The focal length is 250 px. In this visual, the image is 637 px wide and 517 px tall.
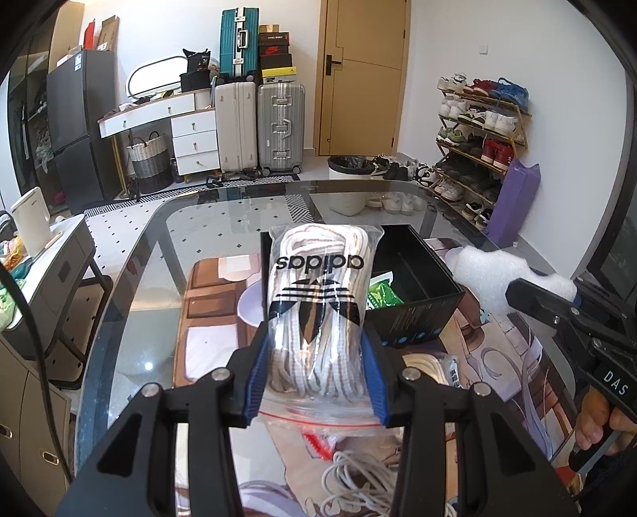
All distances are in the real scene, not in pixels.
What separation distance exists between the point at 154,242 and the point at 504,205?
1.571 meters

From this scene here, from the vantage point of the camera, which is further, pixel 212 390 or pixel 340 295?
pixel 340 295

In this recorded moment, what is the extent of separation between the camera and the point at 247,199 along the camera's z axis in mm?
494

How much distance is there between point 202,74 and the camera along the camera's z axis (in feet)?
3.991

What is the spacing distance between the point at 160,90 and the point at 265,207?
6.631 feet

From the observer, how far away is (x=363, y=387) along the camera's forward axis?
0.316 ft

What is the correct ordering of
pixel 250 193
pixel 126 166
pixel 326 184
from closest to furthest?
pixel 250 193 → pixel 326 184 → pixel 126 166

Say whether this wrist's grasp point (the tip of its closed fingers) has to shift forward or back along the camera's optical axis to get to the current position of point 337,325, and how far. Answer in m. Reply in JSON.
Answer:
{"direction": "back", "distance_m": 0.028}

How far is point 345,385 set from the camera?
9.6 cm

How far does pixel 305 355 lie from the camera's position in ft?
0.322

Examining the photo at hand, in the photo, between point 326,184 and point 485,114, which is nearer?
point 326,184

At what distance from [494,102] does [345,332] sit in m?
1.652

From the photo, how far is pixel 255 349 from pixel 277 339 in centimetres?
1.4

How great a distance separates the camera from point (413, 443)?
1.88 inches

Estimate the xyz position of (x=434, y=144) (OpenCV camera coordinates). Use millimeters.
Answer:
(1070, -1103, 1859)

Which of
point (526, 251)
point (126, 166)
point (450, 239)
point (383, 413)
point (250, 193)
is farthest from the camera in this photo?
point (126, 166)

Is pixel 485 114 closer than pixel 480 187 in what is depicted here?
Yes

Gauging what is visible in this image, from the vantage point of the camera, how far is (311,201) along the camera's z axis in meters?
0.522

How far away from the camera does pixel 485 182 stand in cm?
126.1

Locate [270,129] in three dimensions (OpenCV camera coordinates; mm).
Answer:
(-340, -989, 1566)

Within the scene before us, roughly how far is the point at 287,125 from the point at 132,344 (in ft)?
5.747

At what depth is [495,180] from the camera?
1236mm

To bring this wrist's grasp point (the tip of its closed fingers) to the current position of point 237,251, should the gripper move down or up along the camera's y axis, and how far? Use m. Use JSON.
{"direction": "up", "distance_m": 0.053}

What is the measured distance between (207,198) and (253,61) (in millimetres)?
1501

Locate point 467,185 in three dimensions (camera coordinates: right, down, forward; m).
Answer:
(1.007, -0.532, 1.352)

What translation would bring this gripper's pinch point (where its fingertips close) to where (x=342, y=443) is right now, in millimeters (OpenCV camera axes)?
(20, 108, 27)

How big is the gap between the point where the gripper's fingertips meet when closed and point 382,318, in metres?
0.075
